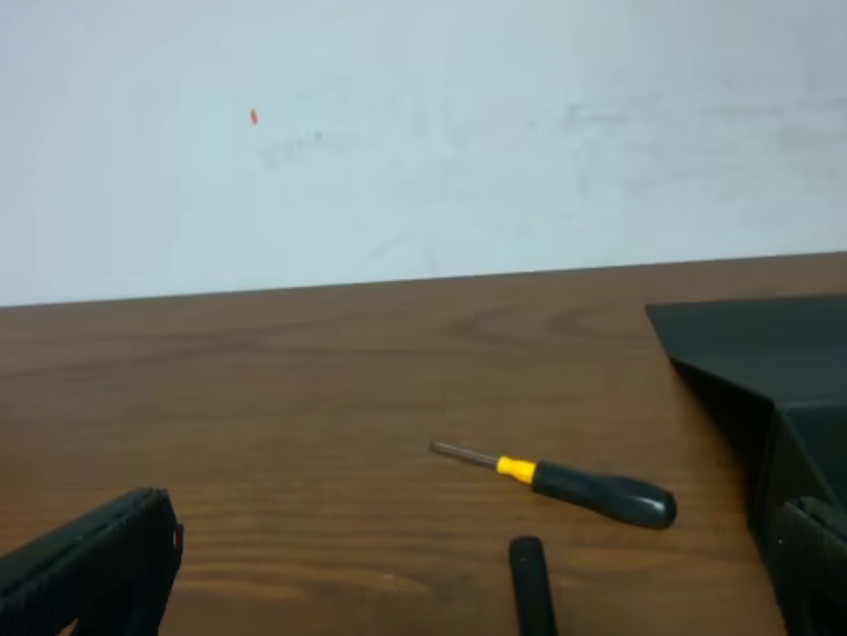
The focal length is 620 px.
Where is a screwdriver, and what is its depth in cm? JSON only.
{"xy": [627, 499], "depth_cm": 32.0}
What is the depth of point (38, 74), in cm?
51.5
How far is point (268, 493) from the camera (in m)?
0.362
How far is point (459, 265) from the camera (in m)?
0.599
